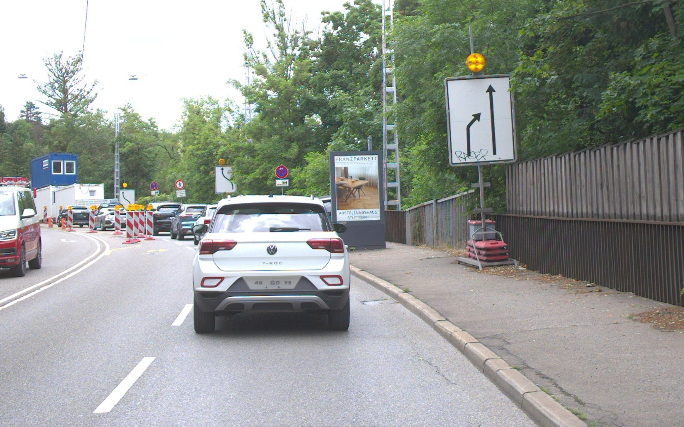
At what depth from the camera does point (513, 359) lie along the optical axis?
10.6 metres

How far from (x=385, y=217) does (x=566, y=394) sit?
23.6 metres

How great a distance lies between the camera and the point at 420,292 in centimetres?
1801

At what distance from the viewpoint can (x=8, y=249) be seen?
25.4 metres

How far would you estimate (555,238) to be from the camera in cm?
1999

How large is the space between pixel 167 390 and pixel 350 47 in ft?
187

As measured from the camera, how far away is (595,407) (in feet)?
26.1

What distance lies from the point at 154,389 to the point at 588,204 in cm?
1002

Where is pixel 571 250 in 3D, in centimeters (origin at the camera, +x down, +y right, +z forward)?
(63, 361, 1900)

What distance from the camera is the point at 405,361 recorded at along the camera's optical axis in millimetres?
11548

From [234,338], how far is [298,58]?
51.6m

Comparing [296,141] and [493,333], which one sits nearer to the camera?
[493,333]

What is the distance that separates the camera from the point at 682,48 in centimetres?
1711

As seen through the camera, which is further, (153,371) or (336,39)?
(336,39)

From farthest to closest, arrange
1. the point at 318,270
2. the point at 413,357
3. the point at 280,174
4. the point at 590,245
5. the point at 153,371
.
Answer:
the point at 280,174 > the point at 590,245 > the point at 318,270 > the point at 413,357 > the point at 153,371

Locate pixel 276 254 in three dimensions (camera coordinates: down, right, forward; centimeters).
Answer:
(48, -67, 1287)

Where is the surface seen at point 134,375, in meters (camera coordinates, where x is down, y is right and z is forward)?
(1.42, -1.75, 10.45)

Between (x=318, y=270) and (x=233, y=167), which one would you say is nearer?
(x=318, y=270)

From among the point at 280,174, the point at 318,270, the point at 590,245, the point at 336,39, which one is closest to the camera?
the point at 318,270

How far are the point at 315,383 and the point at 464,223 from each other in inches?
743

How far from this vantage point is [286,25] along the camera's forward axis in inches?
2746

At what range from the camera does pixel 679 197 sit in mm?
13972

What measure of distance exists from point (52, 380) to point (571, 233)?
10645 millimetres
